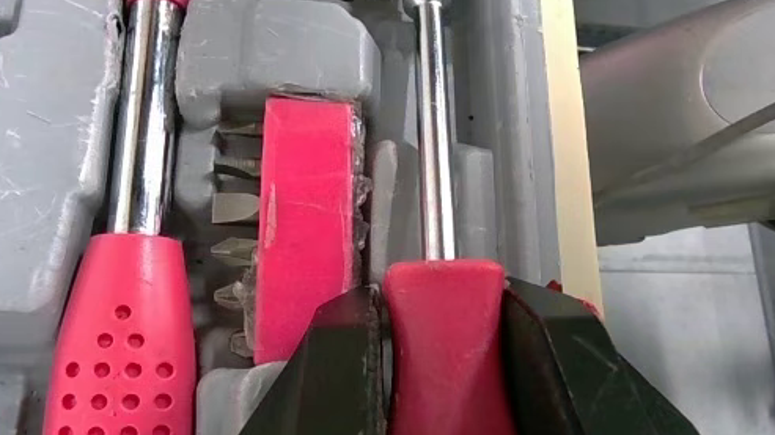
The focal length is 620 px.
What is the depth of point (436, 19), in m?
0.117
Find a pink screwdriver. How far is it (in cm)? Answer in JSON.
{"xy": [426, 52], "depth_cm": 11.6}
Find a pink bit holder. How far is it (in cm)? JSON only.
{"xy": [308, 211], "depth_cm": 10.7}
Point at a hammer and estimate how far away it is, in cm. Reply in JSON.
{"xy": [113, 399], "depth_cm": 9.3}
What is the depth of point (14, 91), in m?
0.104
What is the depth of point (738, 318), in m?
0.913
